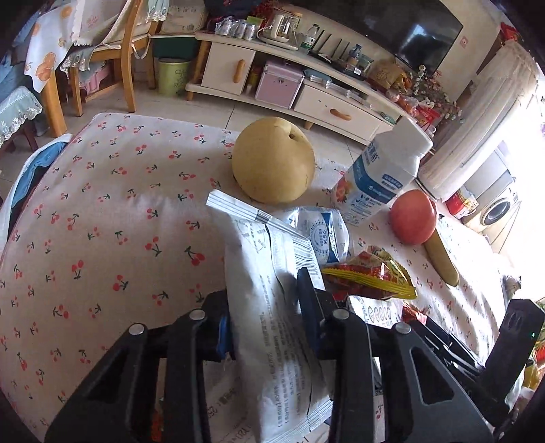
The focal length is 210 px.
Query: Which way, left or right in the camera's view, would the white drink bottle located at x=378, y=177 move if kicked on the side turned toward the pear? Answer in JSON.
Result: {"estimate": "right"}
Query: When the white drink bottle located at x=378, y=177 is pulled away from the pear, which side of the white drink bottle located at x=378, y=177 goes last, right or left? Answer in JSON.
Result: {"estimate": "left"}
